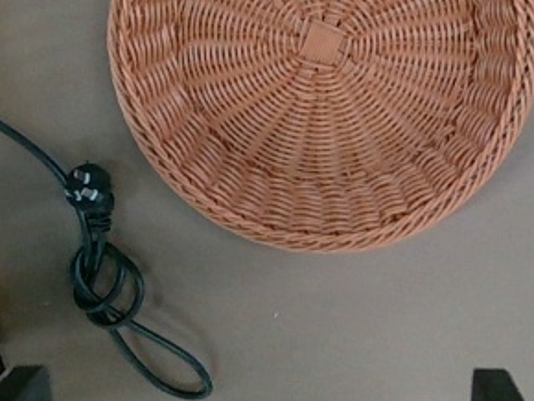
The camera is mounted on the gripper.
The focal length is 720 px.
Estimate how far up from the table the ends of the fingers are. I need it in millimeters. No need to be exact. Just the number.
394
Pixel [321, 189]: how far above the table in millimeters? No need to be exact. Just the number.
18
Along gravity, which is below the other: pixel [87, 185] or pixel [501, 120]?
pixel [87, 185]
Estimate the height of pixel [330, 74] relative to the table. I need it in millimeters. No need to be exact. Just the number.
18
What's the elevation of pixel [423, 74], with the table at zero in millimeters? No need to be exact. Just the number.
16
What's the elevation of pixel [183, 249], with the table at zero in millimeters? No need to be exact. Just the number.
0
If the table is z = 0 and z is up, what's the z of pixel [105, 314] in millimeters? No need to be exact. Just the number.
15
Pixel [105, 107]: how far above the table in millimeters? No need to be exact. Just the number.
0
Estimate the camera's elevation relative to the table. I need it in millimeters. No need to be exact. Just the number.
536
